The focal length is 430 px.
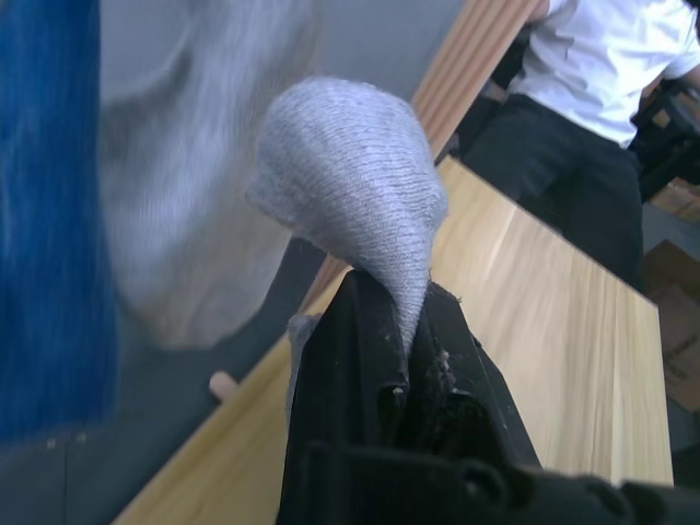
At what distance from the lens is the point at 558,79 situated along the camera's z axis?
3.270ft

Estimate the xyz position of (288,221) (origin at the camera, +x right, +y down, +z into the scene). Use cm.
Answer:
(-1.2, -0.8, 8.1)

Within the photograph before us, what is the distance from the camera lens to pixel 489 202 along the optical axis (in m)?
0.411

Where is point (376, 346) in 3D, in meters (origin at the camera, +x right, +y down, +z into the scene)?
(0.004, 0.012, 0.065)

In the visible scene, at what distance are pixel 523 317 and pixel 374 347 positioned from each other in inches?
11.06

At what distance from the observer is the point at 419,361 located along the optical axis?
68 mm

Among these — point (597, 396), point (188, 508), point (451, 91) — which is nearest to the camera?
point (188, 508)

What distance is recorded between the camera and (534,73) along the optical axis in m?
1.034

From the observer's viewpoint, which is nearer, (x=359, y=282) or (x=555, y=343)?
(x=359, y=282)

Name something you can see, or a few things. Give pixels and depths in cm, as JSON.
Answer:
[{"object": "light grey sock", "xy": [351, 187], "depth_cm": 7.2}, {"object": "white shirt", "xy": [591, 66], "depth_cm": 95.7}]

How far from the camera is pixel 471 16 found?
14.02 inches

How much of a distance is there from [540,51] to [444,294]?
114.8 cm

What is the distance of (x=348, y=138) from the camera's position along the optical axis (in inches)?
2.91

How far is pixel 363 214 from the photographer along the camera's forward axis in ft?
0.237

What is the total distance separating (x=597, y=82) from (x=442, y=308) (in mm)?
1121

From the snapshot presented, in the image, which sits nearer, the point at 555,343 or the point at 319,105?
the point at 319,105

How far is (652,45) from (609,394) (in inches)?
38.62

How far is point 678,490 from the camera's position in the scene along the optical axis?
1.97 inches
